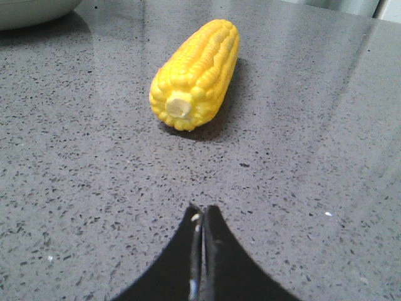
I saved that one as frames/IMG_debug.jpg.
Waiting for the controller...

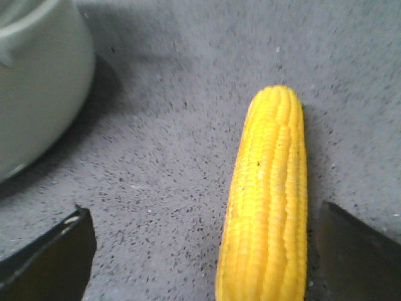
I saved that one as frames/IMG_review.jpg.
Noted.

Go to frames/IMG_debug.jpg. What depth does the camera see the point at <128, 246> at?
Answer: roughly 146 millimeters
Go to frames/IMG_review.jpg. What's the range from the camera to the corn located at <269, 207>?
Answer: roughly 175 millimeters
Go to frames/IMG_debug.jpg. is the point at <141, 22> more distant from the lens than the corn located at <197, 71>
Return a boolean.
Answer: true
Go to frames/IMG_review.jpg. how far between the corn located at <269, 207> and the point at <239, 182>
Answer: roughly 26 millimeters
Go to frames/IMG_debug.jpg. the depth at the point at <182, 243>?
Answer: roughly 85 millimeters
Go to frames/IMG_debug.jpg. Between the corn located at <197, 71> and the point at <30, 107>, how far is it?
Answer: roughly 124 millimeters
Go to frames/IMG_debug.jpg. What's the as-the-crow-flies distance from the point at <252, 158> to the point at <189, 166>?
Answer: roughly 45 millimeters
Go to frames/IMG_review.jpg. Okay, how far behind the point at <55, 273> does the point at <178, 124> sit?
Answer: roughly 195 millimeters
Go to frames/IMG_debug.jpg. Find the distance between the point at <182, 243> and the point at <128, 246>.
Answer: roughly 71 millimeters
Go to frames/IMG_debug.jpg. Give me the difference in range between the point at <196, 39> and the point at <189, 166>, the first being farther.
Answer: roughly 43 millimeters
